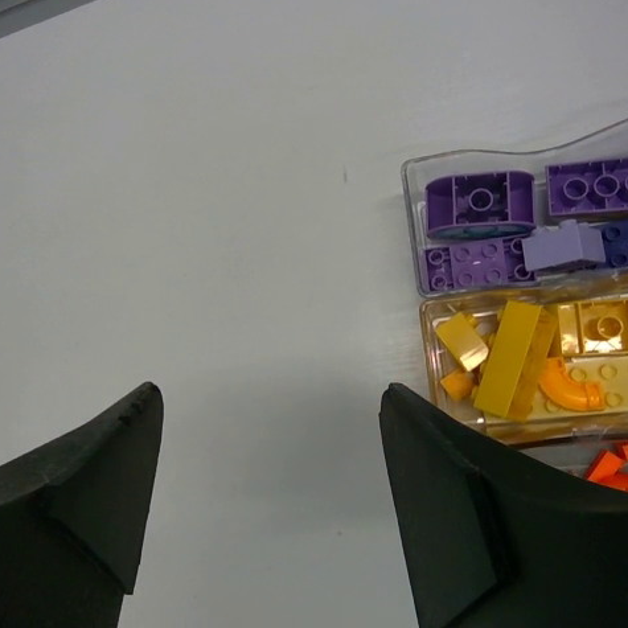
Ranking the objects by how close they appear to the image's bottom edge, closest first, does the yellow lego at (504, 395) rank above the purple brick at (571, 245)?
1. yes 2. no
Answer: 1.
Sweeping your gaze down the frame from its upper edge, which would you notice first, the purple lego at (470, 205) or the yellow lego at (504, 395)?
1. the yellow lego 2. the purple lego
Answer: 2.
Seen from the wrist camera, if the gripper carried a box over to the purple brick at (571, 245), which way would the gripper move, right or left?
1. left 2. right
Answer: 2.
Would light from a torch held at the purple brick at (571, 245) have to travel right or left across the picture to reach the purple lego at (470, 205)?
1. right 2. left
Answer: 2.
To slide the purple lego at (470, 205) away from the centre of the photo, which side of it should I push, left or right?
1. left 2. right
Answer: 1.
Where, right or left, would the yellow lego at (504, 395) be in a left-right mirrored copy of the picture?
1. left 2. right
Answer: 1.
